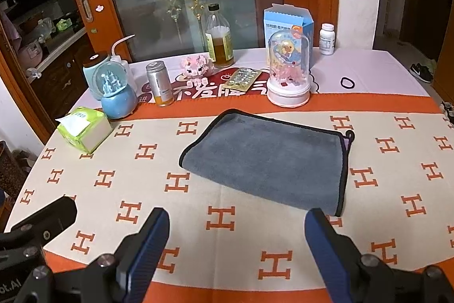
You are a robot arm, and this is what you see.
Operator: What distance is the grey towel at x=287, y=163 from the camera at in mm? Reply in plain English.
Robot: The grey towel at x=287, y=163 is at a depth of 442 mm.
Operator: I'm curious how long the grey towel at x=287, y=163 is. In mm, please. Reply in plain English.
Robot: The longest measurement of the grey towel at x=287, y=163 is around 306 mm.
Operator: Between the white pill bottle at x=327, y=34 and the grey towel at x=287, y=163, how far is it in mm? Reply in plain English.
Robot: Between the grey towel at x=287, y=163 and the white pill bottle at x=327, y=34, the distance is 505 mm.
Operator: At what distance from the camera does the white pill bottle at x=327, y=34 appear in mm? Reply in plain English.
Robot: The camera depth at the white pill bottle at x=327, y=34 is 687 mm.
